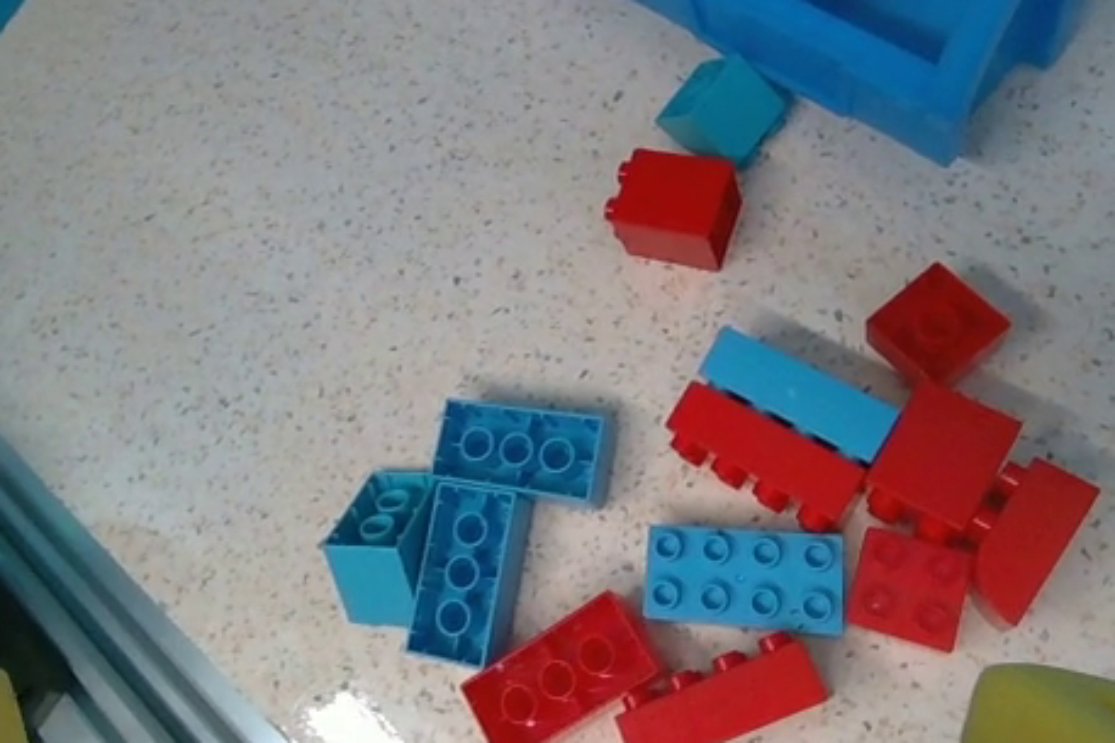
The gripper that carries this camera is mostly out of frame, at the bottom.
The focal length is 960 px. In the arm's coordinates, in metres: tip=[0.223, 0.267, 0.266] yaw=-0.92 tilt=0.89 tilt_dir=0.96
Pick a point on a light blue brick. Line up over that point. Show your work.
Light blue brick: at (724, 108)
Where the gripper would land: (750, 722)
Offset right in the picture ≈ 0.015 m (as if seen from straight overhead; perspective puts the point's pixel left of the landing spot)
Offset up in the picture ≈ 0.219 m
Picture right, in the arm's axes = (cos(yaw), sin(yaw)) = (cos(-0.92), sin(-0.92)) = (0.606, -0.796)
Picture up, in the arm's axes = (-sin(yaw), cos(yaw)) = (0.796, 0.606)
Move = offset right × picture right + offset up × picture up = 0.015 × (0.606, -0.796) + 0.219 × (0.796, 0.606) = (0.183, 0.121) m
New position = tip + move = (0.223, 0.267) + (0.183, 0.121) = (0.406, 0.388) m
Length of the move = √(0.183² + 0.121²) = 0.219 m
Lined up before moving (within 0.02 m)? 0.219 ≥ 0.02, so no
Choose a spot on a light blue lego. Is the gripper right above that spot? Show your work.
Light blue lego: at (760, 581)
Where the gripper would land: (750, 722)
Offset right in the picture ≈ 0.006 m
Offset up in the picture ≈ 0.043 m
Picture right, in the arm's axes = (cos(yaw), sin(yaw)) = (cos(-0.92), sin(-0.92)) = (0.606, -0.796)
Picture up, in the arm's axes = (-sin(yaw), cos(yaw)) = (0.796, 0.606)
Move = offset right × picture right + offset up × picture up = 0.006 × (0.606, -0.796) + 0.043 × (0.796, 0.606) = (0.038, 0.021) m
New position = tip + move = (0.223, 0.267) + (0.038, 0.021) = (0.261, 0.288) m
Length of the move = √(0.038² + 0.021²) = 0.043 m
Lined up (within 0.02 m)? 0.043 ≥ 0.02, so no
